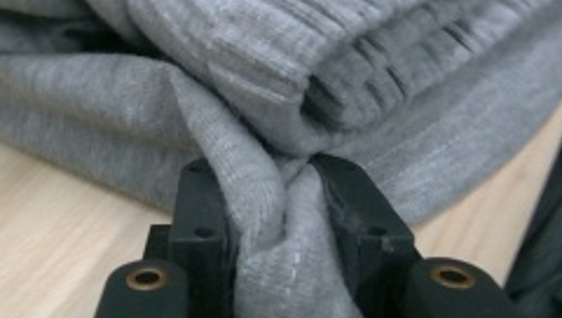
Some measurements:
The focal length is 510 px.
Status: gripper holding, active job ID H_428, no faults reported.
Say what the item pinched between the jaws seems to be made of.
It seems to be made of soft knitted fabric.
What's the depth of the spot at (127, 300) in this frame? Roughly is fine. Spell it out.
Six centimetres.
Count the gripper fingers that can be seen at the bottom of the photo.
There are two gripper fingers.
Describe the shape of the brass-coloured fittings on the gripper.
They are round rings with a hole in the middle.
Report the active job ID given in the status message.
The active job ID is H_428.
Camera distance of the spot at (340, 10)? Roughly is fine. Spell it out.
Nine centimetres.
